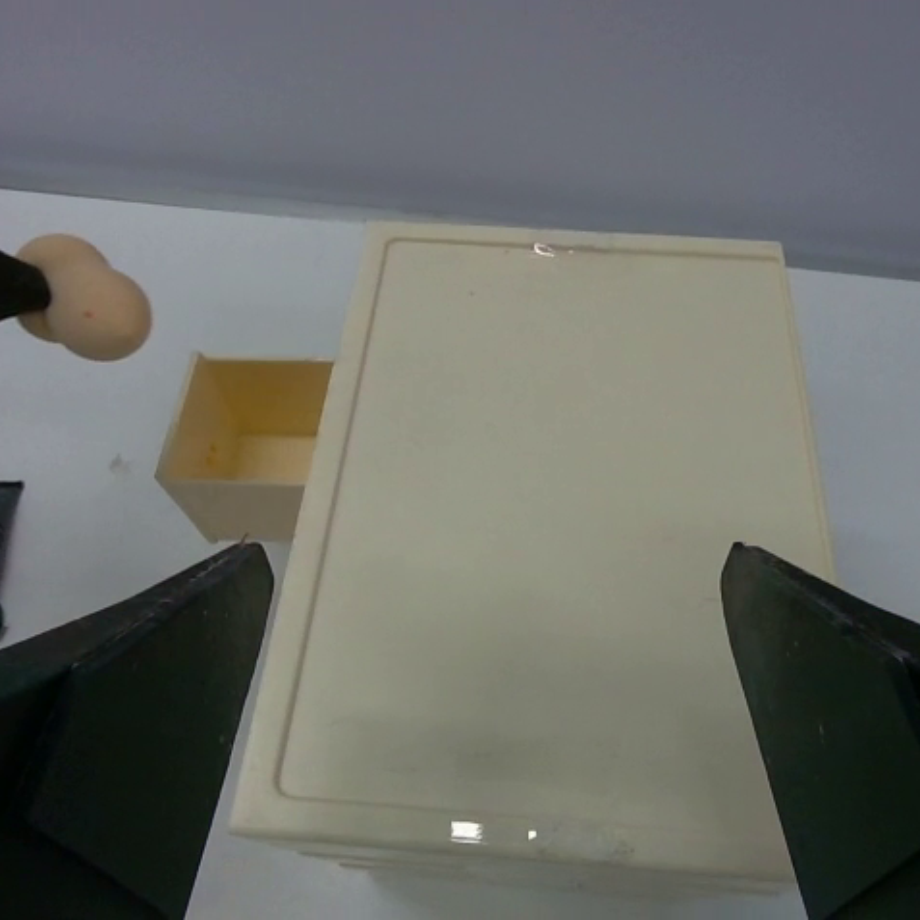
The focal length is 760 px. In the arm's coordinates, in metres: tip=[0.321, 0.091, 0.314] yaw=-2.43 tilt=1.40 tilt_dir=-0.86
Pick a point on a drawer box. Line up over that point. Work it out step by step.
Drawer box: at (243, 504)
Going straight down, the gripper lands at: (494, 671)
Offset right in the picture ≈ -0.120 m
Offset up in the picture ≈ 0.109 m
Picture right, in the arm's axes = (cos(yaw), sin(yaw)) = (cos(-2.43), sin(-2.43)) = (-0.757, -0.653)
Picture up, in the arm's axes = (-sin(yaw), cos(yaw)) = (0.653, -0.757)
Move = offset right × picture right + offset up × picture up = -0.120 × (-0.757, -0.653) + 0.109 × (0.653, -0.757) = (0.162, -0.004) m
New position = tip + move = (0.321, 0.091) + (0.162, -0.004) = (0.483, 0.087) m
Distance to move = √(0.162² + (-0.004)²) = 0.162 m
Already lined up (within 0.02 m)? 0.162 ≥ 0.02, so no
